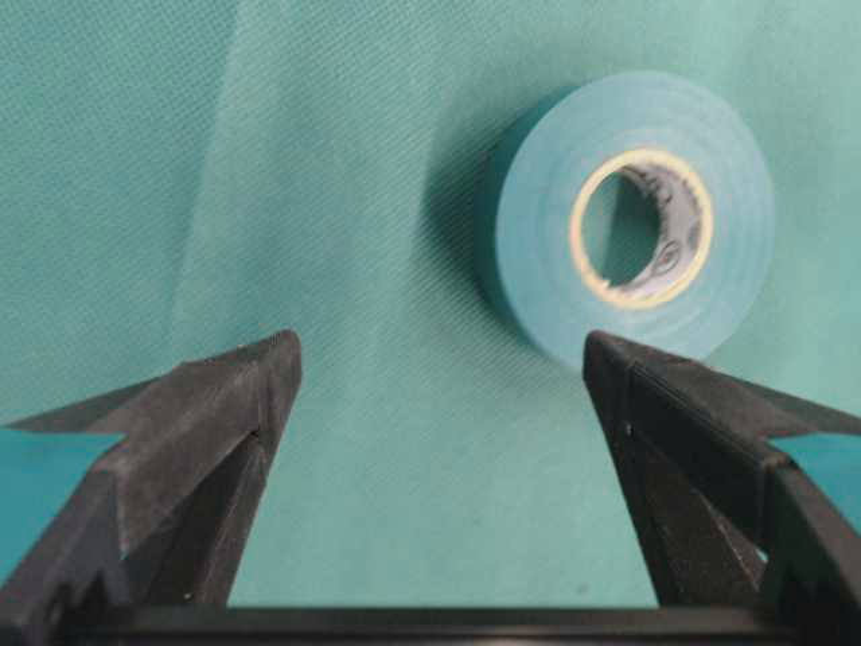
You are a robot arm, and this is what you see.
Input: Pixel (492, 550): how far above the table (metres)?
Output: 0.00
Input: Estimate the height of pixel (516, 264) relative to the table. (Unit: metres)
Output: 0.02
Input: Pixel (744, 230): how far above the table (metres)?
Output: 0.02
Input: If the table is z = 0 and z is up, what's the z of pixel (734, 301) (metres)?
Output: 0.02
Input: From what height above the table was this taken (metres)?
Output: 0.20
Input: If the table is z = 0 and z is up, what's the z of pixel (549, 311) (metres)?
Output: 0.02
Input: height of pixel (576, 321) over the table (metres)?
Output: 0.02
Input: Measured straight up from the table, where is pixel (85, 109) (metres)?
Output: 0.00
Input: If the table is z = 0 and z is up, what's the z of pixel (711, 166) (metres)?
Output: 0.02
